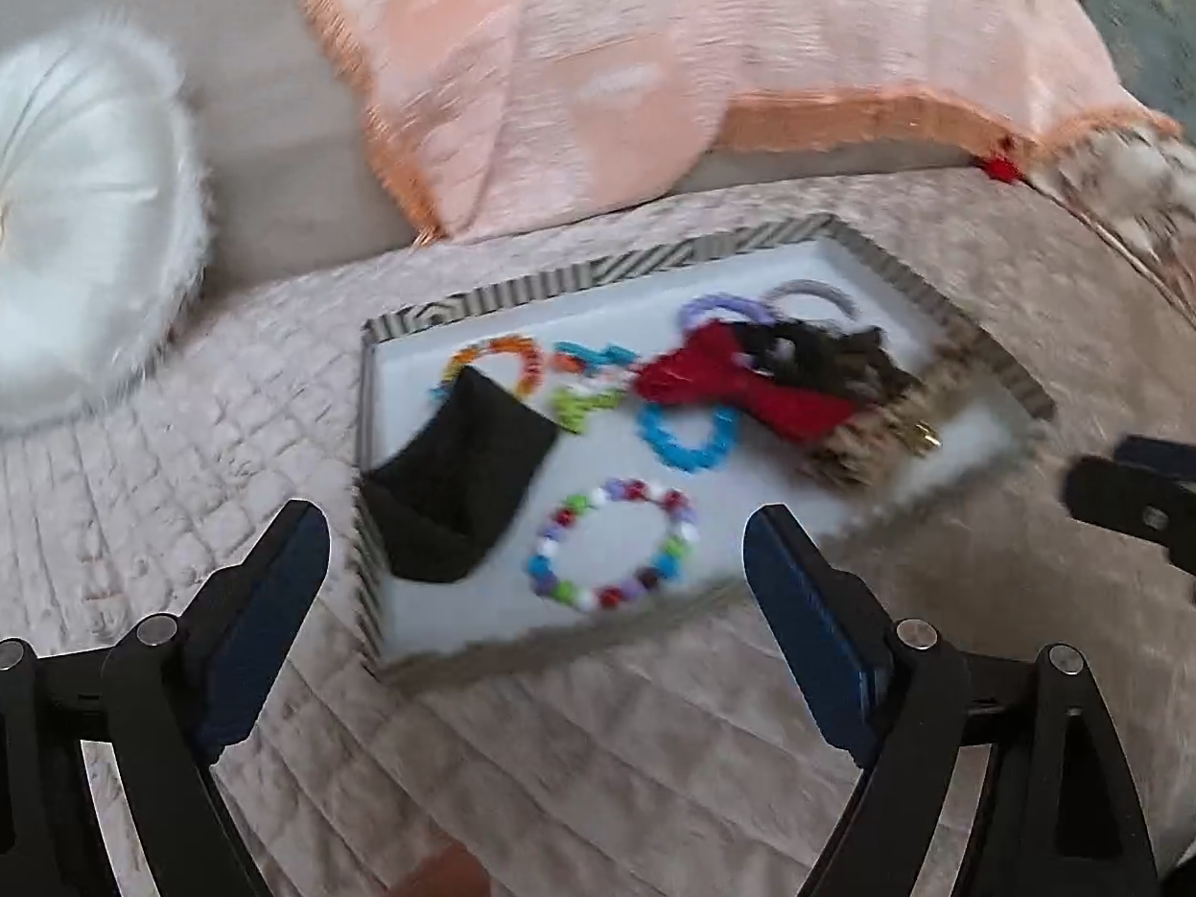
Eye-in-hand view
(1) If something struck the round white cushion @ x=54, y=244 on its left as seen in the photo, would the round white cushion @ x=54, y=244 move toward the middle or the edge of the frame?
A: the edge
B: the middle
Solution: B
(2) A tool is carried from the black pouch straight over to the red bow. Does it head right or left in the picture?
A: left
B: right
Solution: B
